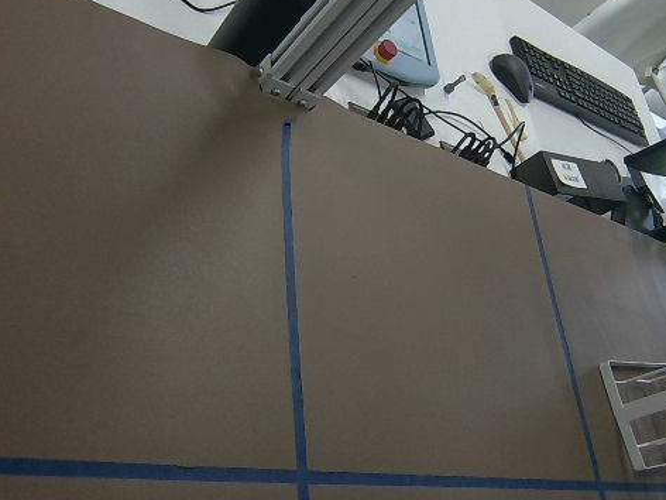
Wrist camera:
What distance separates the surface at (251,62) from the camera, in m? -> From where the picture was taken, the surface at (251,62) is about 0.693m away.
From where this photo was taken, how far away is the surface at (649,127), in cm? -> Looking through the camera, the surface at (649,127) is about 158.6cm away.
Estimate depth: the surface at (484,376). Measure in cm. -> The camera is separated from the surface at (484,376) by 68.7cm.
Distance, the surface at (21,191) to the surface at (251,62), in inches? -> The 3D distance between the surface at (21,191) and the surface at (251,62) comes to 11.9in.
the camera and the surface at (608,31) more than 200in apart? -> no
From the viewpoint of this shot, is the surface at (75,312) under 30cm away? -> no
